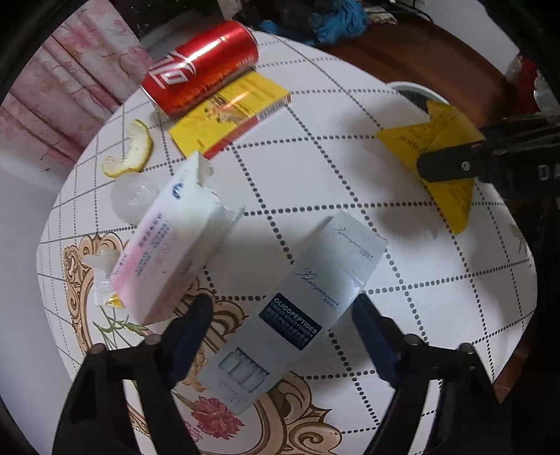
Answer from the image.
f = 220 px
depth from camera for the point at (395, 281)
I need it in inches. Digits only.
4.5
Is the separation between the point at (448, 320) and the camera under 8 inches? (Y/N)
Y
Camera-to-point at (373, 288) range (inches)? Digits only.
4.6
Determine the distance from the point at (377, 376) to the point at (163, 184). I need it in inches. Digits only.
8.3
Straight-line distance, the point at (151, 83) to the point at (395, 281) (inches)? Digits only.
10.0
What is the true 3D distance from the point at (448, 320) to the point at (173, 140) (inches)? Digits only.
10.2
